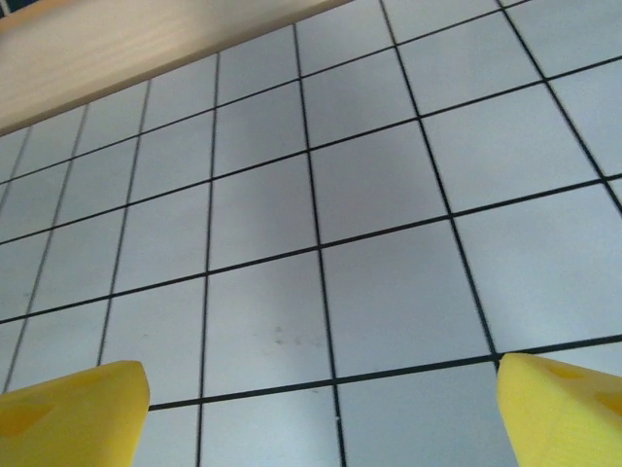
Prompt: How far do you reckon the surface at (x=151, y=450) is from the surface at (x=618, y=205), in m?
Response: 0.355 metres.

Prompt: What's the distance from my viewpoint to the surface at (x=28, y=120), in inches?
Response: 21.6 inches.

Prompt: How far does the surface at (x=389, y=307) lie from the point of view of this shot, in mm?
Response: 261 millimetres.

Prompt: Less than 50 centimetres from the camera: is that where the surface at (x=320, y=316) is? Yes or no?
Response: Yes.

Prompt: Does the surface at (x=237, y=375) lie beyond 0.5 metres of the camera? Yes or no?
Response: No.

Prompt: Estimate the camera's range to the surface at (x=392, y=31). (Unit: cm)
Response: 38.8 centimetres.

